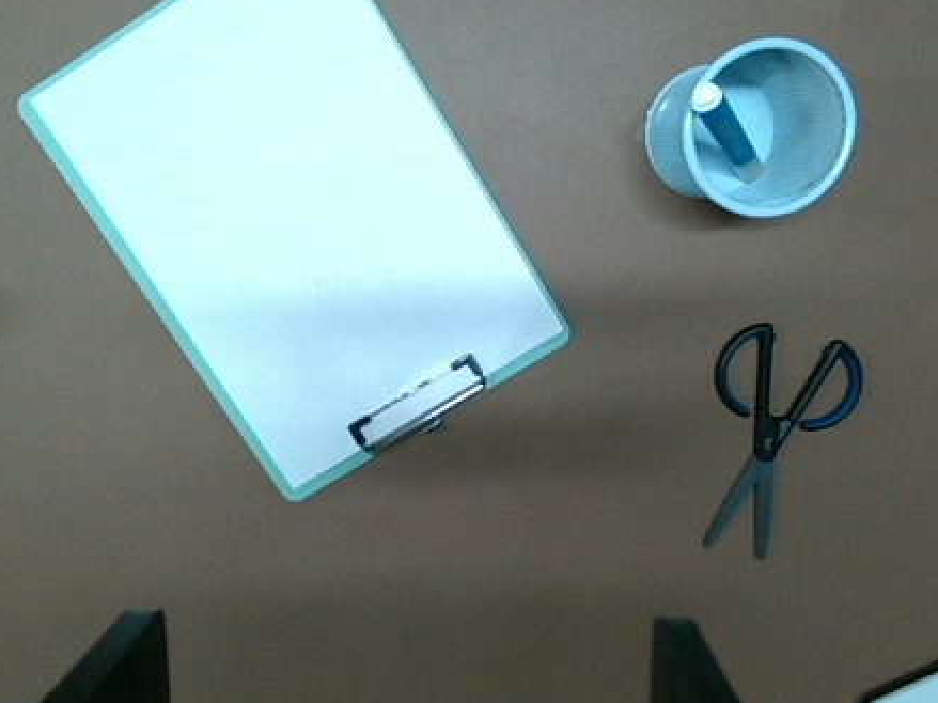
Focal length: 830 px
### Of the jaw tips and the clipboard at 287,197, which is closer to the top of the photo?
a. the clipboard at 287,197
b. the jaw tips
a

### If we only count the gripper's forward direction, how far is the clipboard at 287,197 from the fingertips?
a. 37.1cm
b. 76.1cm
a

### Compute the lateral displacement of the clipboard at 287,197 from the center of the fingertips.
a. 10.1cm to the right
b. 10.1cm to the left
b

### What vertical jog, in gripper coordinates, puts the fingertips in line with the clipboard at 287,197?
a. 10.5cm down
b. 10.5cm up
b

